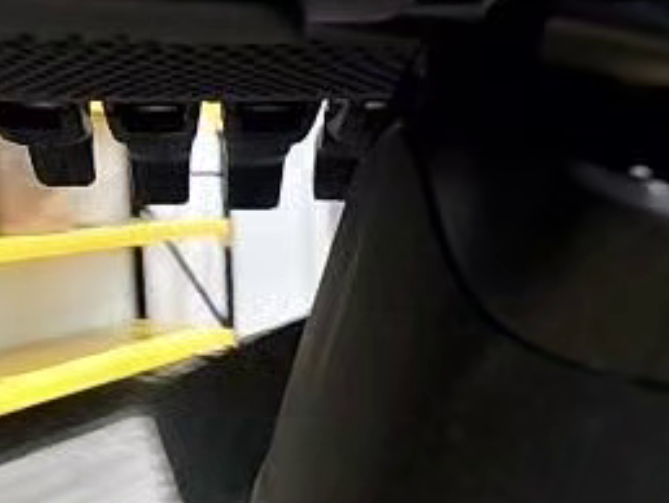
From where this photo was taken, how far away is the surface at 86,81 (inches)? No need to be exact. Approx. 3 inches
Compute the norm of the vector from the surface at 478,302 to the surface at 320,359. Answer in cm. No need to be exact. Approx. 2 centimeters
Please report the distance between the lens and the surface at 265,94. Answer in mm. Approx. 92 millimeters
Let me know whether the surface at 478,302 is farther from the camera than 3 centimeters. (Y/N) Y
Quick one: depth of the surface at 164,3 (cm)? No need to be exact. Approx. 6 centimeters
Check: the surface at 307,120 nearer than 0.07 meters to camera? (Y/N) N
